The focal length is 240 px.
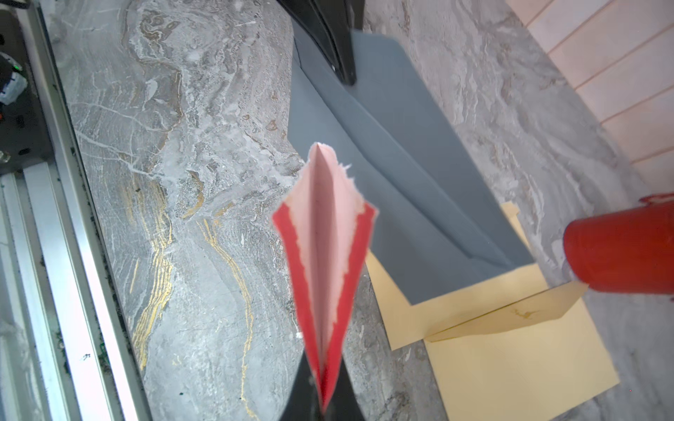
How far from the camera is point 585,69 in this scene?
0.400 m

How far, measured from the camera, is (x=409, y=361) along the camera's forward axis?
0.249 m

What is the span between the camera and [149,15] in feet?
1.059

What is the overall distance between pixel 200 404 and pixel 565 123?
23.43 inches

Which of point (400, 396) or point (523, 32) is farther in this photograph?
point (523, 32)

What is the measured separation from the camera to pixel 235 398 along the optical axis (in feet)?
0.724

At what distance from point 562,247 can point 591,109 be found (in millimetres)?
250

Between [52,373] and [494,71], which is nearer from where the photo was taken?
[52,373]

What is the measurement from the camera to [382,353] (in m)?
0.248

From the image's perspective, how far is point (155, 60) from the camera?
1.003ft

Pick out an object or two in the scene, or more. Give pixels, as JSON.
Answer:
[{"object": "envelope", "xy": [401, 164]}, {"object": "folded letter paper", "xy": [325, 236]}]

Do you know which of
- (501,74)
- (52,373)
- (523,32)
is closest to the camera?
(52,373)

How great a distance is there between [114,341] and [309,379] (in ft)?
0.838

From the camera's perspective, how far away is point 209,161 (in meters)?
0.279

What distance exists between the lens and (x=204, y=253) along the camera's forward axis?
0.251 meters

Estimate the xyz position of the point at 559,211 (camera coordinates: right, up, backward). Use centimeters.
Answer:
(32.6, -0.5, -32.5)

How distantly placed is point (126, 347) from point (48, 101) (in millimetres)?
273

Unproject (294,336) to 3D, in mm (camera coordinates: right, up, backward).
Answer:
(-30, -124, -241)
